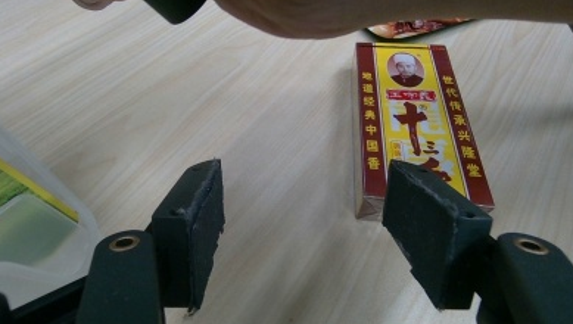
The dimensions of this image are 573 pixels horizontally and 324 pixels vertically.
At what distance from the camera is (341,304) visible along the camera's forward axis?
0.145 metres

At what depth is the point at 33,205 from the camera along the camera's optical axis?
119mm

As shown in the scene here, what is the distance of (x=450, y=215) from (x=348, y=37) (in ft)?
0.711

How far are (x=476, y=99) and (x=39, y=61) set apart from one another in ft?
1.077

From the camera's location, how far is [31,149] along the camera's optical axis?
0.196m

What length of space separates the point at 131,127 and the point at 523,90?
266mm

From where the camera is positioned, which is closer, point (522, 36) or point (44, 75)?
point (44, 75)

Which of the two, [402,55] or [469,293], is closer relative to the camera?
[469,293]

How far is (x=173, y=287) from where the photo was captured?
0.073m

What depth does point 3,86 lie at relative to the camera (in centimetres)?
23.0

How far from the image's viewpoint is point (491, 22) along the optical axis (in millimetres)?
268

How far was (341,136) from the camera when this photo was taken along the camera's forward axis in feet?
0.658

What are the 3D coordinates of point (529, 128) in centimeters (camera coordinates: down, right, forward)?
(-2.1, 15.2, 20.3)

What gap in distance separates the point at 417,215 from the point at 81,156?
0.194 metres

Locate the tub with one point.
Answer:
(34, 230)

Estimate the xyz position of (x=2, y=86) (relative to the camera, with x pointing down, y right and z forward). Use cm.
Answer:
(-5.7, -21.2, 23.0)

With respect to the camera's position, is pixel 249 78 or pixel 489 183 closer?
pixel 489 183

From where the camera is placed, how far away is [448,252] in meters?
0.073
